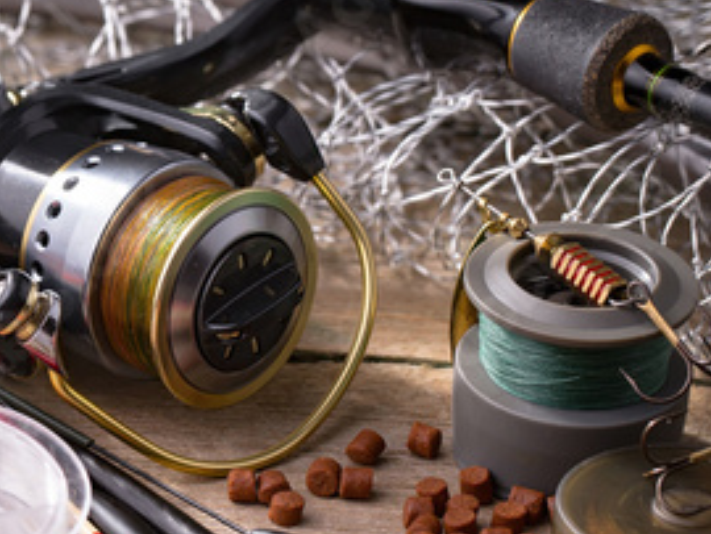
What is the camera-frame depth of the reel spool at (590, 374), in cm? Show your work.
Edge pixels: (550, 223), (550, 494)
Physical size across the view ≈ 5.3 cm
Apparent size = 494 - 223 = 271 px
Focal length ≈ 2600 px
Distance = focal length · physical size / apparent size = 2600 · 5.3 / 271 = 50.8 cm
